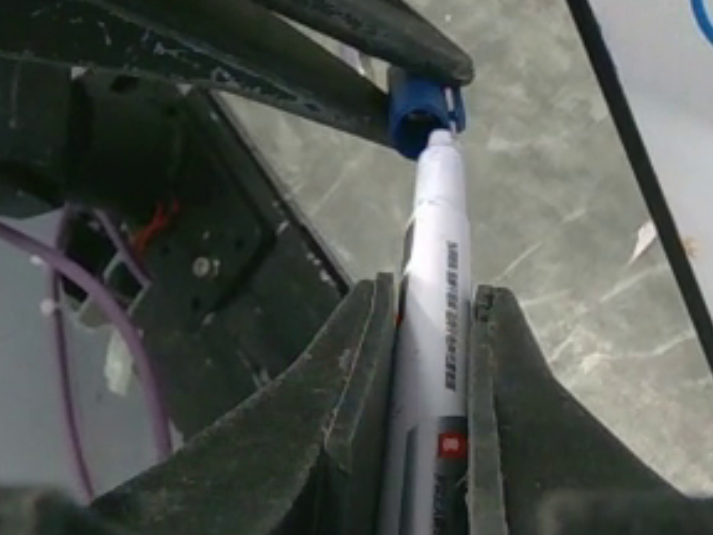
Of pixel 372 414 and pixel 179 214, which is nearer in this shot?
pixel 372 414

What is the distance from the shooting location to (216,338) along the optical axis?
550 millimetres

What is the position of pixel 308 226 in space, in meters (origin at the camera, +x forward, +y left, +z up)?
(0.531, 0.022, 0.021)

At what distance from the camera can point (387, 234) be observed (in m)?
0.495

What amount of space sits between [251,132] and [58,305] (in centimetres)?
16.6

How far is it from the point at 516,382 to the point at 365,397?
0.015 meters

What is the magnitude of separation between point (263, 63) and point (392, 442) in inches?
3.98

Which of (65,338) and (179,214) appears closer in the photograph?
(179,214)

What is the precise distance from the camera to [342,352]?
114 millimetres

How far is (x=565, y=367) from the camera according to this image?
0.424 m

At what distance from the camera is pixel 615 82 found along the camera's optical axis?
10.90 inches

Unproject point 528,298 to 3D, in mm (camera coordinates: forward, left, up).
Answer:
(439, -71, -12)

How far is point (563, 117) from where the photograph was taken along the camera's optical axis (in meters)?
0.438

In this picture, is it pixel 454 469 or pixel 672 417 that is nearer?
pixel 454 469

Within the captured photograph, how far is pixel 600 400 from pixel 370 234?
0.467 ft

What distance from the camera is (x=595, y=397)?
1.357ft

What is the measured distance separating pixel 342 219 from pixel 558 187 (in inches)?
4.71

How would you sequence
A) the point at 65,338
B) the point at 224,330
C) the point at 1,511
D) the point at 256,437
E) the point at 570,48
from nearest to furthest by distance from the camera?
the point at 1,511 → the point at 256,437 → the point at 570,48 → the point at 224,330 → the point at 65,338

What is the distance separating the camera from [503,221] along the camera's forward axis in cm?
45.1

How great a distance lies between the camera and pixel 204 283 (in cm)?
55.6

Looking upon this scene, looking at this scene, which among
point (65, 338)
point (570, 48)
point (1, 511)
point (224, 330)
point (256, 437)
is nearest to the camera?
point (1, 511)

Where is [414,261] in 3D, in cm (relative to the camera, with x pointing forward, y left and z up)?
(15.0, -0.8, 0.1)

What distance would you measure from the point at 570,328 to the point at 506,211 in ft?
0.195
